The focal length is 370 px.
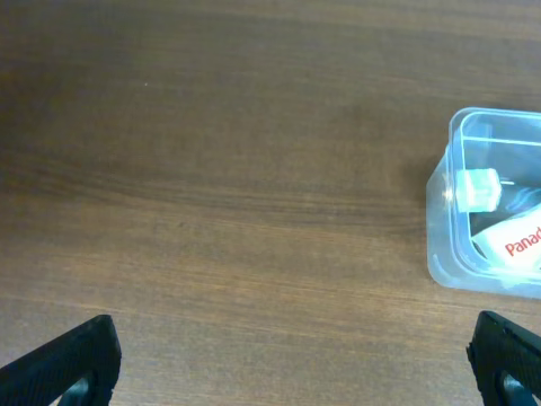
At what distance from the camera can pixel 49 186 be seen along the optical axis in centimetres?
38.5

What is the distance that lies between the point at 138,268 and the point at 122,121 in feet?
0.559

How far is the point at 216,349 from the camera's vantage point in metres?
0.311

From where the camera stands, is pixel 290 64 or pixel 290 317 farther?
pixel 290 64

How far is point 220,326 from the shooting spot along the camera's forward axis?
318mm

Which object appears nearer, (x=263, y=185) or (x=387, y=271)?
(x=387, y=271)

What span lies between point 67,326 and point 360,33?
1.470ft

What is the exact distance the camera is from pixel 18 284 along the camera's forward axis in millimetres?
345

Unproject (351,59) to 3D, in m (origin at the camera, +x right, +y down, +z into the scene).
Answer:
(0.098, -0.173, 0.434)

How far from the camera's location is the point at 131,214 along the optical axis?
0.366m

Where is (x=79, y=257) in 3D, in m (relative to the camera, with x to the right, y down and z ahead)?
(-0.176, 0.051, 0.352)

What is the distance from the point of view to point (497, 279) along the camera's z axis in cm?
25.0

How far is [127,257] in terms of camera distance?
349 millimetres

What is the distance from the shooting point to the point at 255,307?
323 millimetres

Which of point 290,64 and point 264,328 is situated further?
point 290,64

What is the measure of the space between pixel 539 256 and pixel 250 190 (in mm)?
265

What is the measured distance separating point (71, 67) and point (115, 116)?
0.098 meters
